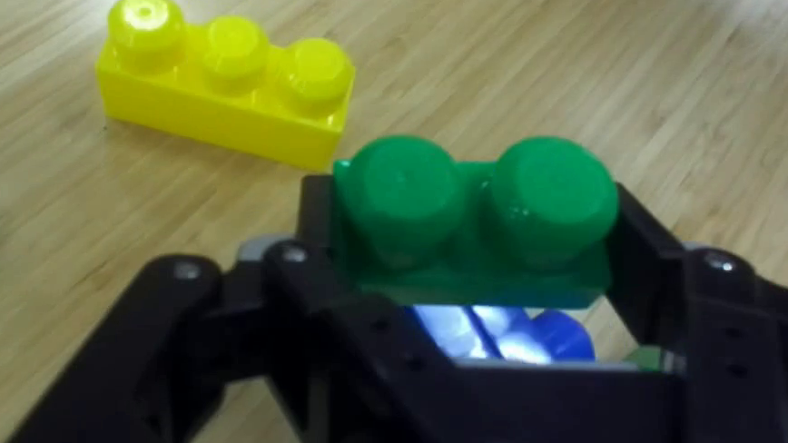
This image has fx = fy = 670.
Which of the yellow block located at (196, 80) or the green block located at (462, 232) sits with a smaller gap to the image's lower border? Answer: The green block
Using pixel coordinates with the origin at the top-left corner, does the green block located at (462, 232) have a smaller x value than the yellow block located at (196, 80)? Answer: No
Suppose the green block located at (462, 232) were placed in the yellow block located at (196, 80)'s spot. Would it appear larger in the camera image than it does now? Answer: No
